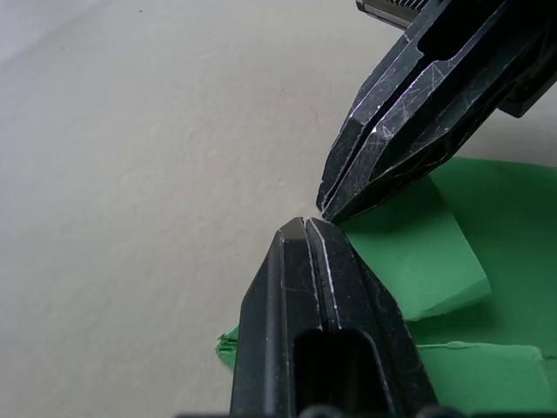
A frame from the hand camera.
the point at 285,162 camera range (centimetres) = 12.1
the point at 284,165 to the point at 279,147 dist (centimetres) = 0.8
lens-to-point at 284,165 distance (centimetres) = 12.0
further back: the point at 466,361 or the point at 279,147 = point at 279,147
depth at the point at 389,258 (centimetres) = 9.7
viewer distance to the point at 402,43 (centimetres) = 9.6
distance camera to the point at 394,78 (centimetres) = 9.2
